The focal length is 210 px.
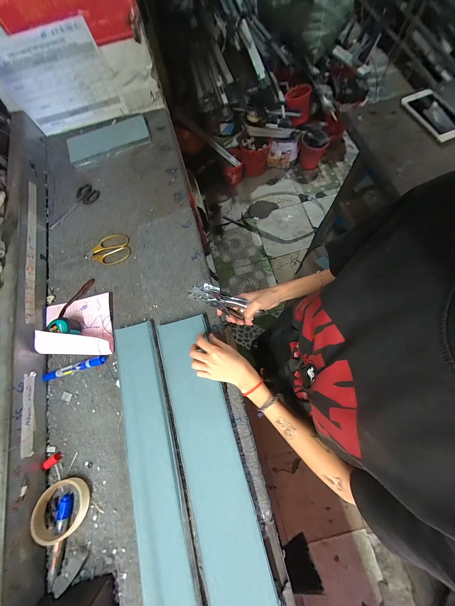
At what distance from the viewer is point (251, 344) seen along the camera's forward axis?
1.346 metres

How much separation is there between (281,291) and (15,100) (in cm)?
96.4

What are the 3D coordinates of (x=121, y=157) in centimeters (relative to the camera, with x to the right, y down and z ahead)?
(-34.5, -47.4, 67.3)

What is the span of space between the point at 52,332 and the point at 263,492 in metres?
0.537

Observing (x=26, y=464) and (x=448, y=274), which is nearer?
(x=448, y=274)

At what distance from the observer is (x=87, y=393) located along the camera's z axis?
0.459 metres

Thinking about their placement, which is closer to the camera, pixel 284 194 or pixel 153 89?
pixel 153 89

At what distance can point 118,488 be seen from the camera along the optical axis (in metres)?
0.402

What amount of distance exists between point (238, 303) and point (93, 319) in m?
0.362

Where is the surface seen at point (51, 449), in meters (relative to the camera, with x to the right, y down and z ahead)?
(-0.362, 0.302, 0.426)

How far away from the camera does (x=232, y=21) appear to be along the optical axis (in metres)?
1.038

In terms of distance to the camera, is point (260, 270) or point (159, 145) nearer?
point (159, 145)

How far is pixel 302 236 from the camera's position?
59.59 inches

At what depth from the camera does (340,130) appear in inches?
59.81

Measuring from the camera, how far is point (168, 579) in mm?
339

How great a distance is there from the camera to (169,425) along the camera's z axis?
42.9cm

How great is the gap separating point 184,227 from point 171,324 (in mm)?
279

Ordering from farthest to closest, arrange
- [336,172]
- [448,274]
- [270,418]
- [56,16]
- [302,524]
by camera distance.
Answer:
1. [336,172]
2. [302,524]
3. [56,16]
4. [270,418]
5. [448,274]

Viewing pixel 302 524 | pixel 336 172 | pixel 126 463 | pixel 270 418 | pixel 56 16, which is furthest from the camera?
pixel 336 172

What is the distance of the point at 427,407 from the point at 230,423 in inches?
13.13

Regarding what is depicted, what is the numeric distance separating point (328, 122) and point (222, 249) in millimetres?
1161

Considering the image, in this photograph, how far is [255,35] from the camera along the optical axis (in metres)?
1.207

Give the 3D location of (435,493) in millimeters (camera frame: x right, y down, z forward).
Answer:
(157, 143, 155)
